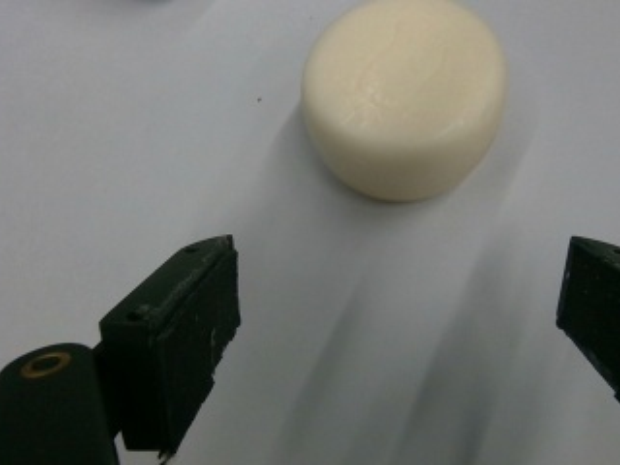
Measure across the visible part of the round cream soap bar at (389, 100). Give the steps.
True size ≈ 6.1 cm
Opposite edges: (303, 100), (502, 100)
Size in the image = 502 - 303 = 199 px
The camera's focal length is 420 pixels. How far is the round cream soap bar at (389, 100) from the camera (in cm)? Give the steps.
Distance from the camera = focal length · true size / size in the image = 420 · 6.1 / 199 = 12.9 cm
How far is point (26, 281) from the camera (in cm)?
15.7
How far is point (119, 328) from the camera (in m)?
0.06
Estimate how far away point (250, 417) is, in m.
0.14
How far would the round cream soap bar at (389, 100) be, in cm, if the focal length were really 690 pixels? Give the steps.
Distance from the camera = focal length · true size / size in the image = 690 · 6.1 / 199 = 21.2 cm
